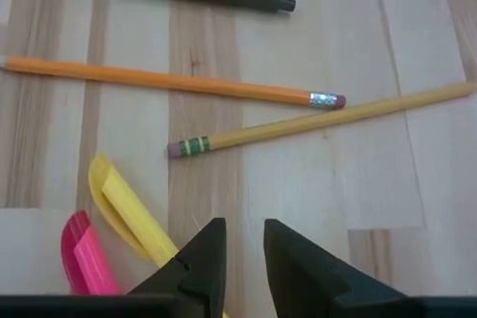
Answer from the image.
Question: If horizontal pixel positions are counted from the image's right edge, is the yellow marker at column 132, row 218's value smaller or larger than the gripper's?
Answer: larger

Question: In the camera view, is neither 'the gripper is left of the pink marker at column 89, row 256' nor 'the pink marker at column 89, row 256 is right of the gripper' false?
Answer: no

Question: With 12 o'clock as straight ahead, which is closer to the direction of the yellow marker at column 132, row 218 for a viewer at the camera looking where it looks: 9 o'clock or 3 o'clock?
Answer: 9 o'clock

